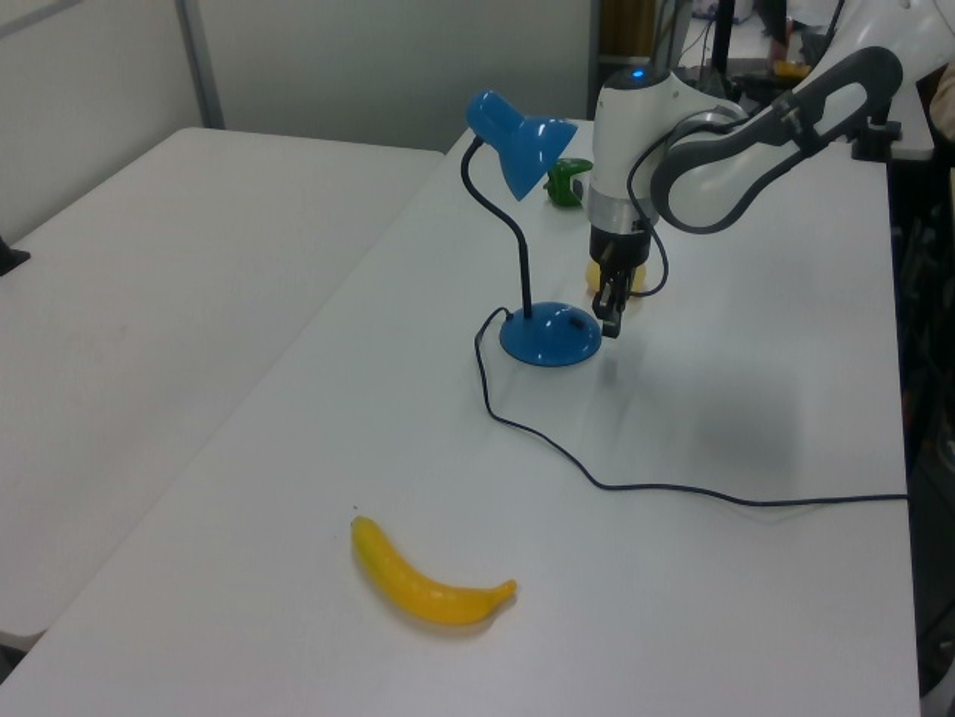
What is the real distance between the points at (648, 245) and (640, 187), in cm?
9.7
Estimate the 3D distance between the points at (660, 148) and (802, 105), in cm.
17.8
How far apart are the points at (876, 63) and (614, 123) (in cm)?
26.6
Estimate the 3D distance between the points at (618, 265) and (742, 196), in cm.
21.4
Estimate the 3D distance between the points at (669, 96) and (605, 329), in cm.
33.1
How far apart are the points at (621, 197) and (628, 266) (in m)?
0.10
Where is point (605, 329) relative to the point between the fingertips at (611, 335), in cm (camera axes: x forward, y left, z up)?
-2.0, 1.1, 0.7
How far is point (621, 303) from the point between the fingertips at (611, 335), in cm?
6.9
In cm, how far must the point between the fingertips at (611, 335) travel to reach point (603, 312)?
8.5
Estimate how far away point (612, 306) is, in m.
1.11
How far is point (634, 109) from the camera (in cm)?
97.2
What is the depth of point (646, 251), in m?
1.11
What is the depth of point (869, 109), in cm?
85.9
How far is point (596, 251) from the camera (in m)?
1.11
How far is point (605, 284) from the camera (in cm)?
112.3
